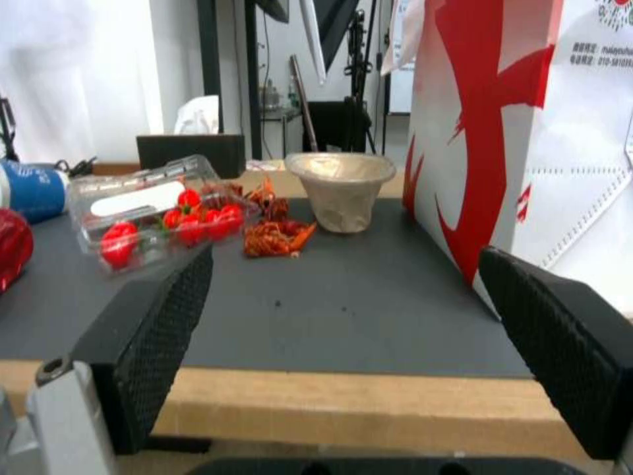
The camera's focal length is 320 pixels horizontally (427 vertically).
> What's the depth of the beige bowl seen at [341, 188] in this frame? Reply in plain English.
Looking through the camera, the beige bowl seen at [341, 188] is about 38.9 cm away.
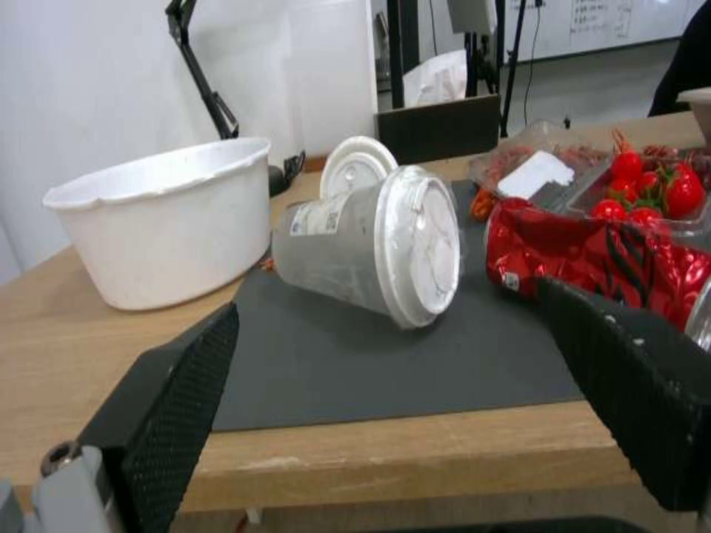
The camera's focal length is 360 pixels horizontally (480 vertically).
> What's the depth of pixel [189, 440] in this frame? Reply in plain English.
Looking through the camera, pixel [189, 440] is about 8.7 cm away.
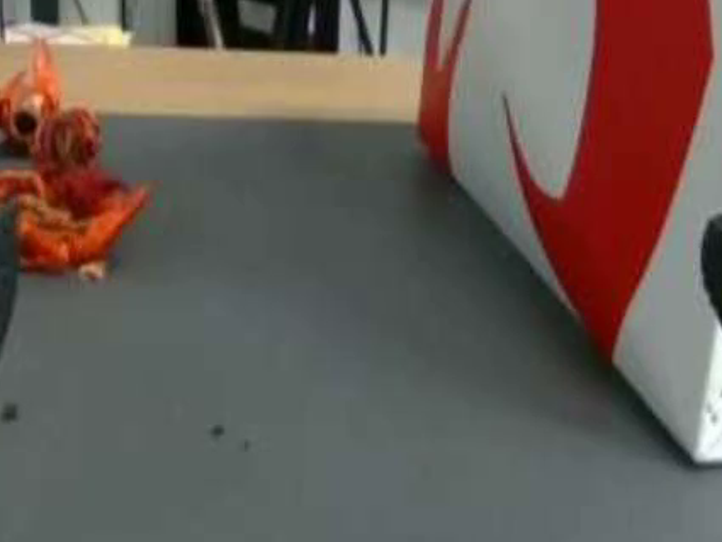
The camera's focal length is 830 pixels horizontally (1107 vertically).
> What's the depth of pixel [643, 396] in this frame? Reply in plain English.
Looking through the camera, pixel [643, 396] is about 26.6 cm away.
